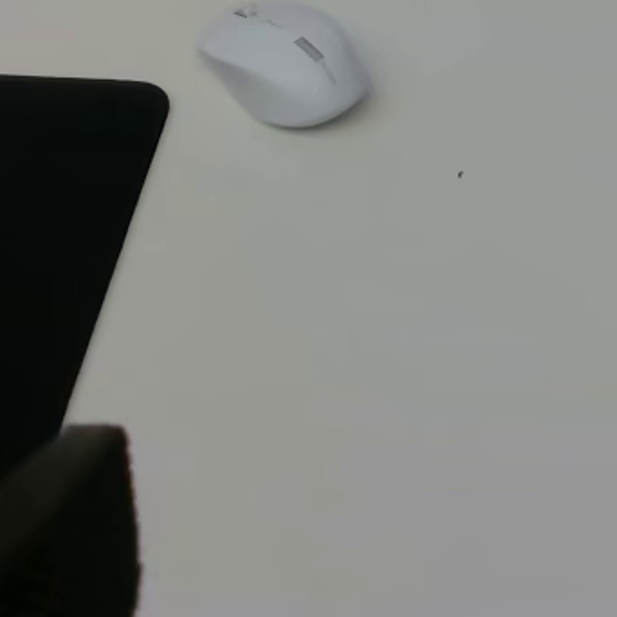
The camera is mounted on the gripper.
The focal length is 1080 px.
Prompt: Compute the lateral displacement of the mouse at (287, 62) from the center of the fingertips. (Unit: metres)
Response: left by 0.067 m

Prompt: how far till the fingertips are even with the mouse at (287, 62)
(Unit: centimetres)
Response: approximately 39.6 cm

